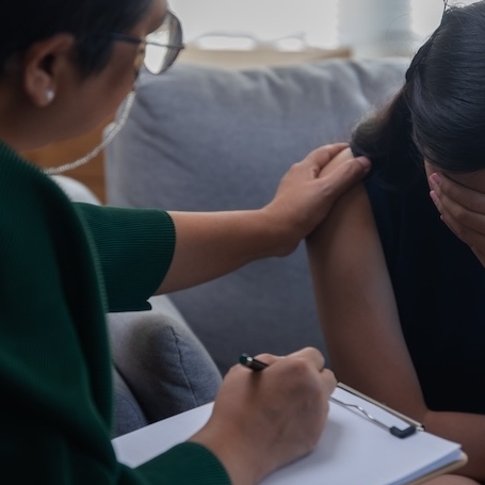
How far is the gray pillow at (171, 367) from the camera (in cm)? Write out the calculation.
Endpoints: (151, 298), (193, 407)
Actual size ≈ 14.2 cm
Apparent size = √((193 − 151)² + (407 − 298)²) = 117 px
Focal length ≈ 1020 px
Depth = focal length × actual size ÷ apparent size = 1020 × 14.2 ÷ 117 = 123.8 cm
